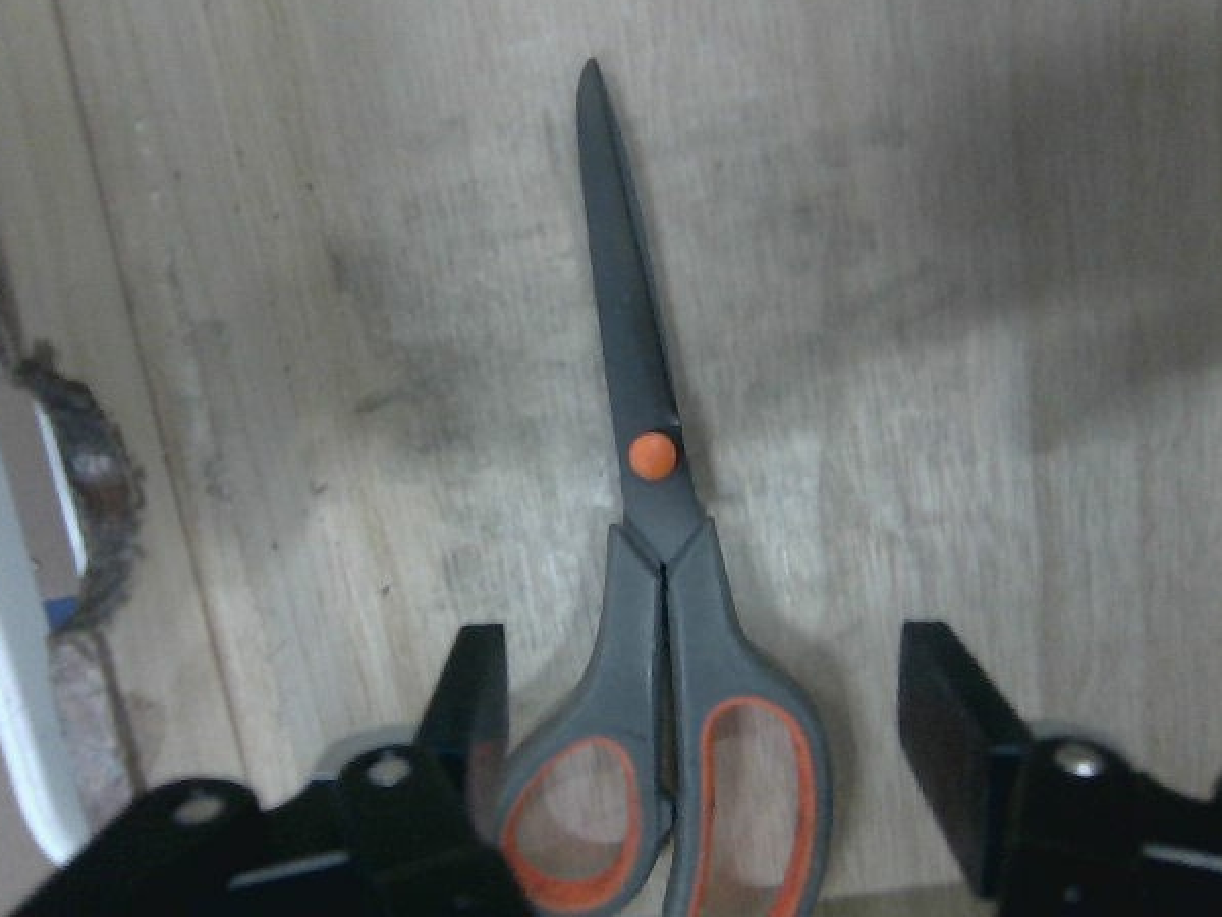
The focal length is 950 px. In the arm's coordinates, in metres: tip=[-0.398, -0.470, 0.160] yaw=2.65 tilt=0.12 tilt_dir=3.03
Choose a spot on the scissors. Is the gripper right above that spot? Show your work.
Scissors: pixel (669, 602)
Where the gripper would land: (674, 576)
Error right in the picture ~ -0.001 m
Error up in the picture ~ -0.006 m
Picture right, in the arm's axes = (cos(yaw), sin(yaw)) = (cos(2.65), sin(2.65)) = (-0.882, 0.472)
Picture up, in the arm's axes = (-sin(yaw), cos(yaw)) = (-0.472, -0.882)
Move = error right * picture right + error up * picture up = -0.001 * (-0.882, 0.472) + (-0.006) * (-0.472, -0.882) = (0.004, 0.005) m
Target = tip + move = (-0.398, -0.470) + (0.004, 0.005) = (-0.394, -0.465) m
Length of the move = sqrt(0.004**2 + 0.005**2) = 0.006 m
Lined up (within 0.02 m)? 0.006 < 0.02, so yes
